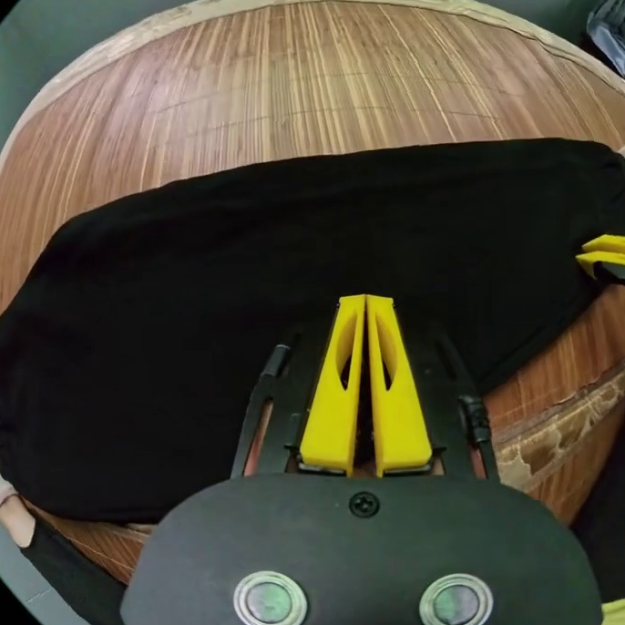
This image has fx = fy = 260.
Range to point <333, 270>?
(a) 0.202 meters (b) 0.100 meters
a
Find the real distance, not the image one, between point <208, 388> and point <510, 455>.
(a) 0.472 meters (b) 0.298 meters
b
What's the depth to point <530, 336>?
(a) 0.196 meters (b) 0.112 meters
a
Need depth of point <433, 172> from the camera.
(a) 0.122 meters (b) 0.654 meters (c) 0.214 meters (d) 0.374 meters
c
i need the depth for point <510, 455>
(a) 0.189 meters (b) 0.110 meters (c) 0.325 meters
a
Need depth of point <217, 478> from the camera.
(a) 0.189 meters (b) 0.118 meters
a
Estimate the camera's range to point <383, 211>.
(a) 0.414 meters (b) 0.208 meters
b
